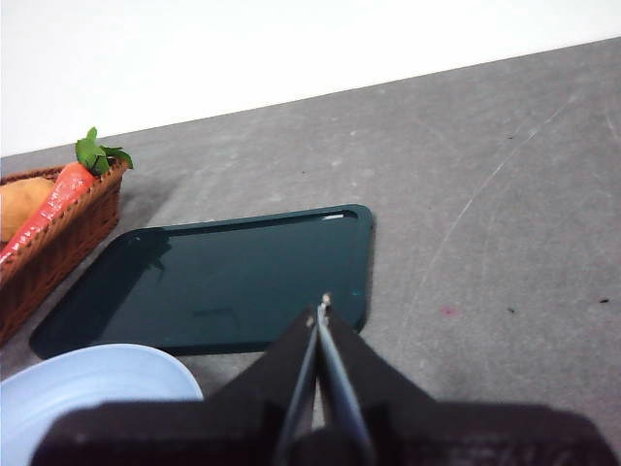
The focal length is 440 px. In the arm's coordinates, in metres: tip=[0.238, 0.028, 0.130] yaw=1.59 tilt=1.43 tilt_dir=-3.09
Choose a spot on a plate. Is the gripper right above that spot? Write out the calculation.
Plate: pixel (91, 376)
Spot straight below the gripper: below the image
Gap right in the image ≈ -0.178 m
Gap up in the image ≈ 0.118 m
Image right, in the arm's axes = (cos(yaw), sin(yaw)) = (cos(1.59), sin(1.59)) = (-0.019, 1.000)
Image up, in the arm's axes = (-sin(yaw), cos(yaw)) = (-1.000, -0.019)
Move = gap right * image right + gap up * image up = -0.178 * (-0.019, 1.000) + 0.118 * (-1.000, -0.019) = (-0.115, -0.180) m
New position = tip + move = (0.238, 0.028) + (-0.115, -0.180) = (0.123, -0.152) m
Length of the move = sqrt((-0.115)^2 + (-0.180)^2) = 0.214 m
Lined up (within 0.02 m)? 0.214 >= 0.02, so no
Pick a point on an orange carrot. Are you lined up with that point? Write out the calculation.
Orange carrot: pixel (74, 180)
Spot straight below the gripper: below the image
Gap right in the image ≈ -0.263 m
Gap up in the image ≈ 0.325 m
Image right, in the arm's axes = (cos(yaw), sin(yaw)) = (cos(1.59), sin(1.59)) = (-0.019, 1.000)
Image up, in the arm's axes = (-sin(yaw), cos(yaw)) = (-1.000, -0.019)
Move = gap right * image right + gap up * image up = -0.263 * (-0.019, 1.000) + 0.325 * (-1.000, -0.019) = (-0.320, -0.269) m
New position = tip + move = (0.238, 0.028) + (-0.320, -0.269) = (-0.082, -0.241) m
Length of the move = sqrt((-0.320)^2 + (-0.269)^2) = 0.418 m
Lined up (within 0.02 m)? 0.418 >= 0.02, so no
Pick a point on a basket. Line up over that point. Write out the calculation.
Basket: pixel (44, 261)
Spot straight below the gripper: below the image
Gap right in the image ≈ -0.258 m
Gap up in the image ≈ 0.227 m
Image right, in the arm's axes = (cos(yaw), sin(yaw)) = (cos(1.59), sin(1.59)) = (-0.019, 1.000)
Image up, in the arm's axes = (-sin(yaw), cos(yaw)) = (-1.000, -0.019)
Move = gap right * image right + gap up * image up = -0.258 * (-0.019, 1.000) + 0.227 * (-1.000, -0.019) = (-0.222, -0.262) m
New position = tip + move = (0.238, 0.028) + (-0.222, -0.262) = (0.016, -0.234) m
Length of the move = sqrt((-0.222)^2 + (-0.262)^2) = 0.343 m
Lined up before moving (within 0.02 m)? 0.343 >= 0.02, so no
